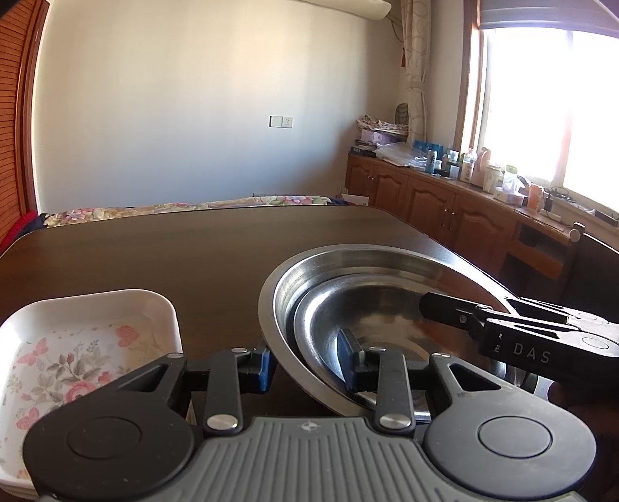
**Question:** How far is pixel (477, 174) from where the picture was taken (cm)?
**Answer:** 141.3

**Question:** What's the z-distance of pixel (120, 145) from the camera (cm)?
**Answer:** 161.2

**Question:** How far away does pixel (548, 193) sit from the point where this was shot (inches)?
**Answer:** 43.1

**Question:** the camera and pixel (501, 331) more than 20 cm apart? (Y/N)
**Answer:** N.

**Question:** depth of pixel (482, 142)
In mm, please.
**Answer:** 1636

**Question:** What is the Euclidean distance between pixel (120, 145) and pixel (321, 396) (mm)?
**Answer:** 2149

